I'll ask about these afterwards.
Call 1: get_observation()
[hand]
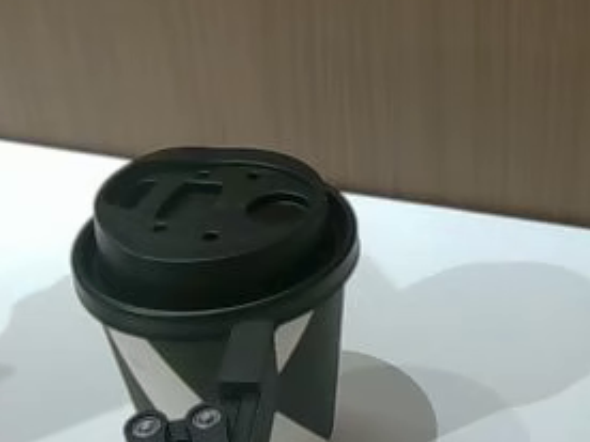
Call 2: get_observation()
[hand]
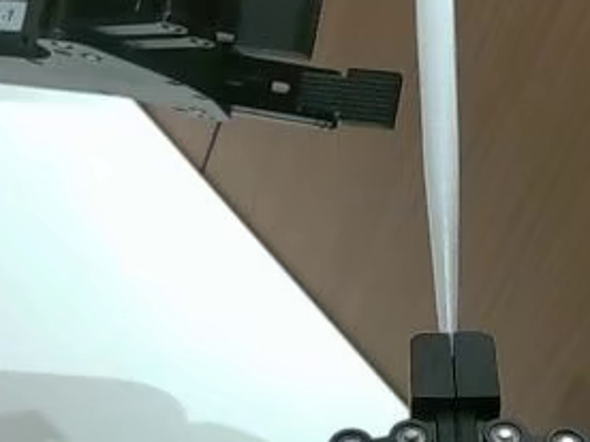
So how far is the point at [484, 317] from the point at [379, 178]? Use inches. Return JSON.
{"result_in": 5.0}
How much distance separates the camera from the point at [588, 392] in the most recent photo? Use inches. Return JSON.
{"result_in": 18.8}
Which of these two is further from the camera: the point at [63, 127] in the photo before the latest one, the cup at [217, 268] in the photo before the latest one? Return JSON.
{"result": "point at [63, 127] in the photo before the latest one"}
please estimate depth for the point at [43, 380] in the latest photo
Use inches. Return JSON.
{"result_in": 19.6}
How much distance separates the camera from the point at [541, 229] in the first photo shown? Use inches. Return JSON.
{"result_in": 16.8}
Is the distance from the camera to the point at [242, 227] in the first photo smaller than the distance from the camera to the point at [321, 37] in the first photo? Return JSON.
{"result": true}
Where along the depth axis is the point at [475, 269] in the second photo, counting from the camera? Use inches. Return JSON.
{"result_in": 21.1}
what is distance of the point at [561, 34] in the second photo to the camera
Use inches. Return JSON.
{"result_in": 18.6}
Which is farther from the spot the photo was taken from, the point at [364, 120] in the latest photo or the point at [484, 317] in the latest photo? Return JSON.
{"result": "point at [484, 317] in the latest photo"}
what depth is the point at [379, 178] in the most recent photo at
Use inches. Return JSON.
{"result_in": 23.6}
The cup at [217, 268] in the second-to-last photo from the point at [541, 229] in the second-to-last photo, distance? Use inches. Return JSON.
{"result_in": 9.4}
